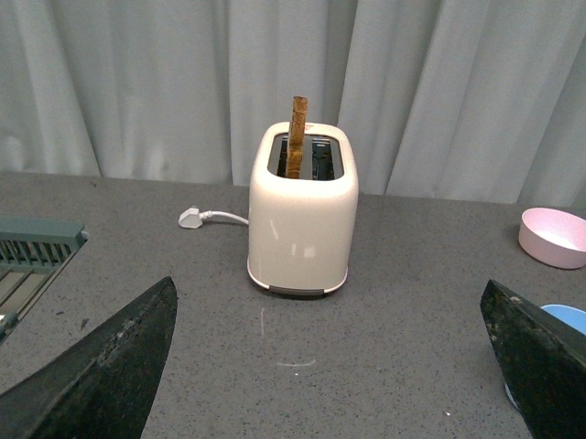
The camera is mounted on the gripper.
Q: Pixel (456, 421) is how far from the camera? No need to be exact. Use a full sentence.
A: The distance between the camera and pixel (456, 421) comes out to 357 mm.
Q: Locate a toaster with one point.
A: (302, 213)
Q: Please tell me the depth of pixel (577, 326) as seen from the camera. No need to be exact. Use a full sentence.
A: The distance between the lens and pixel (577, 326) is 393 mm.
